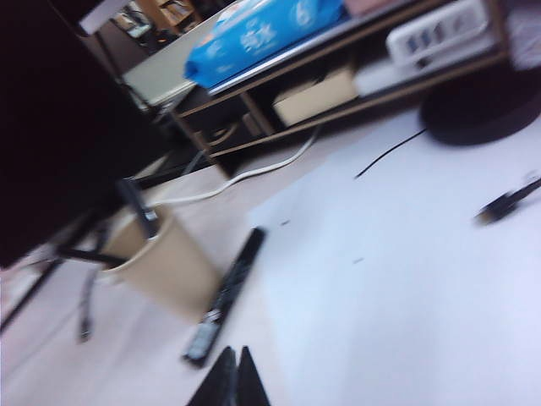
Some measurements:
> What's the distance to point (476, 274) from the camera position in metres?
0.229 m
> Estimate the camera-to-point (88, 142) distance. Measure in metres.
0.584 m
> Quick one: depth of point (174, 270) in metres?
0.308 m
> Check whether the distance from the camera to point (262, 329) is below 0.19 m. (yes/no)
No
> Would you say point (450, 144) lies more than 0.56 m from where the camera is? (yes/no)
No
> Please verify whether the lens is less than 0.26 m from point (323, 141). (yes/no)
No
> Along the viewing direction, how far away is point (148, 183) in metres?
0.715 m
